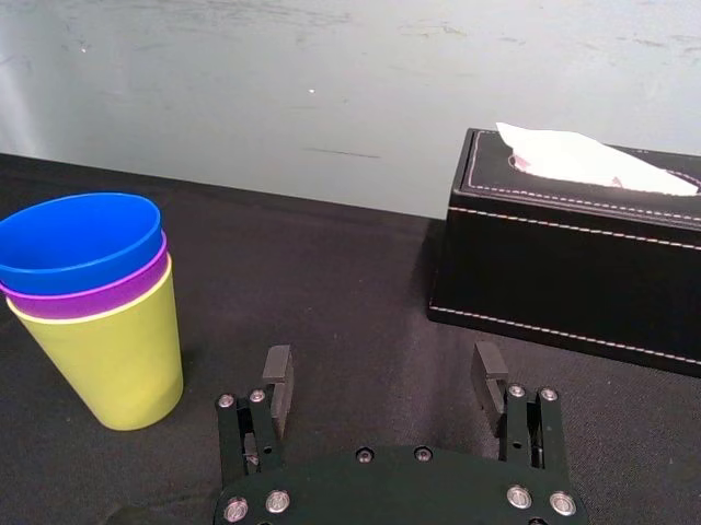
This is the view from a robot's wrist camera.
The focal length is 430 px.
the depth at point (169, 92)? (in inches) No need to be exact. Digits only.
28

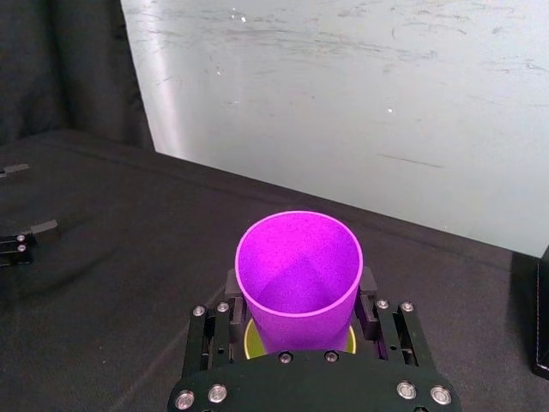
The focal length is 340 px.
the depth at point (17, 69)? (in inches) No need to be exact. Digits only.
25

